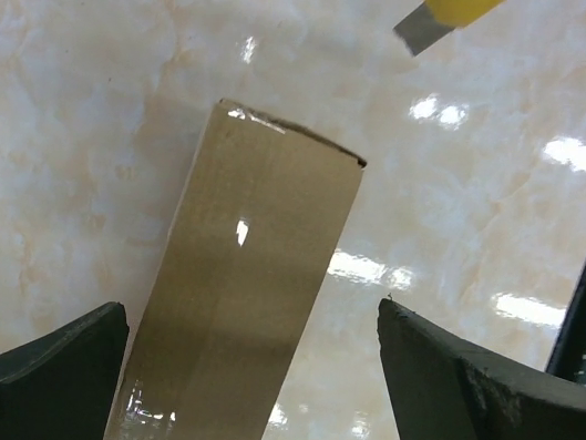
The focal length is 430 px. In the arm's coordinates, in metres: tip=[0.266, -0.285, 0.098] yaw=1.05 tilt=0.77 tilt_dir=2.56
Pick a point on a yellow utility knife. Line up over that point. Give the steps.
Yellow utility knife: pixel (444, 12)
Spot straight below the gripper: (250, 313)
Error right in the picture: about 0.065 m
Error up in the picture: about 0.100 m
Picture right, in the arm's axes = (cos(yaw), sin(yaw)) = (cos(1.05), sin(1.05)) = (0.498, 0.867)
Picture up, in the arm's axes = (-sin(yaw), cos(yaw)) = (-0.867, 0.498)
Move = error right * picture right + error up * picture up = 0.065 * (0.498, 0.867) + 0.100 * (-0.867, 0.498) = (-0.054, 0.106) m
New position = tip + move = (0.266, -0.285) + (-0.054, 0.106) = (0.212, -0.179) m
Distance to move = sqrt((-0.054)^2 + 0.106^2) = 0.119 m
Lined up before the move (within 0.02 m)? 0.119 >= 0.02, so no
